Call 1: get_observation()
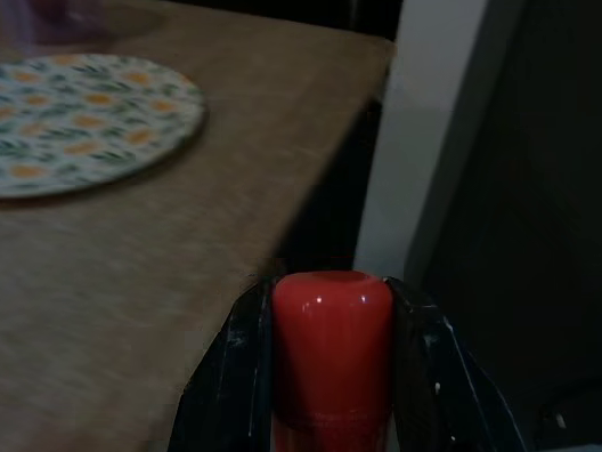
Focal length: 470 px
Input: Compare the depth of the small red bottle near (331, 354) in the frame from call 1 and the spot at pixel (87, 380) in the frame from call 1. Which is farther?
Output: The farther one is the spot at pixel (87, 380) in the frame from call 1.
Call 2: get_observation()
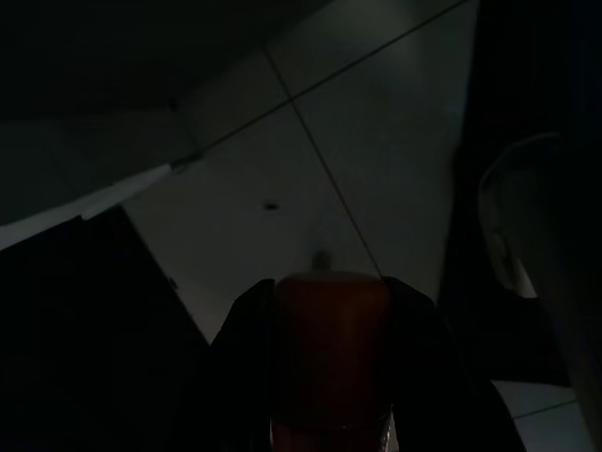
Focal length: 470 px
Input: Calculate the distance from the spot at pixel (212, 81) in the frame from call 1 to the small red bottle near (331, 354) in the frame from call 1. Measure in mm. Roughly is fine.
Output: 414 mm or so.
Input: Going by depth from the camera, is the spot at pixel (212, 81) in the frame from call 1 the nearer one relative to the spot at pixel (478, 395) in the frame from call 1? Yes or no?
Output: No
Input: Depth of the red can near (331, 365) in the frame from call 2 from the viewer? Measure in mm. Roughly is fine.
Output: It's roughly 89 mm from the lens.
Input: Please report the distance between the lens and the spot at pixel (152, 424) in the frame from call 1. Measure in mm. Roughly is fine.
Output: 192 mm from the camera.
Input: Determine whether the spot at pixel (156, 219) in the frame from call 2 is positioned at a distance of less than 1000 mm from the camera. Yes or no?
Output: Yes
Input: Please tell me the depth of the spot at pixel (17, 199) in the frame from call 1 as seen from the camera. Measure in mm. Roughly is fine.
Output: Its depth is about 304 mm.
